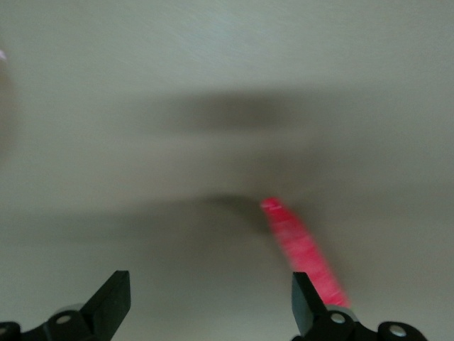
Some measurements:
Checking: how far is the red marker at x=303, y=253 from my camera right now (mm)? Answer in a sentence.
The depth is 243 mm.
